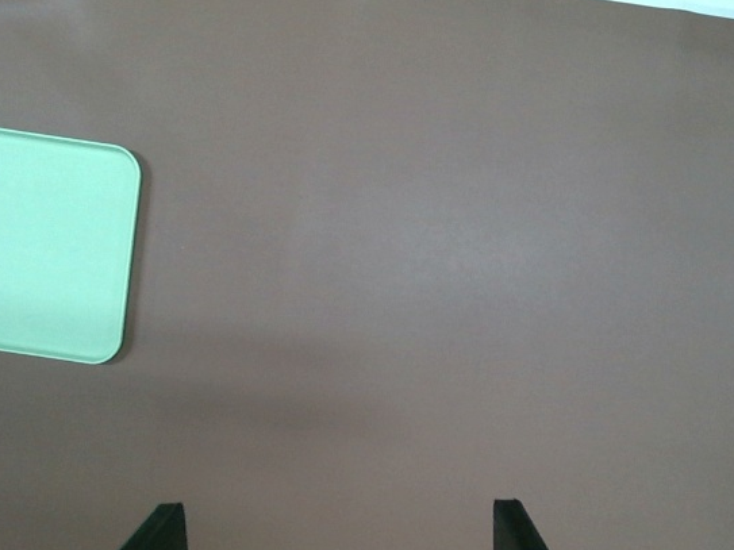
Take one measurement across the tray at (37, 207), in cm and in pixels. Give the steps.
True size: about 26.5 cm
Edges: (16, 352), (41, 136)
Apparent size = sqrt((41 - 16)^2 + (352 - 136)^2) = 217 px
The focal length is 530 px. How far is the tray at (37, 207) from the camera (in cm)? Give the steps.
Distance from the camera = focal length * true size / apparent size = 530 * 26.5 / 217 = 64.7 cm
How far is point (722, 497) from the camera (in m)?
0.648
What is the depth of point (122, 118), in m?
0.622
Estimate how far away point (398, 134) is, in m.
0.622
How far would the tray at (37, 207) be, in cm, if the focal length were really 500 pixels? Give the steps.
Distance from the camera = focal length * true size / apparent size = 500 * 26.5 / 217 = 61.1 cm
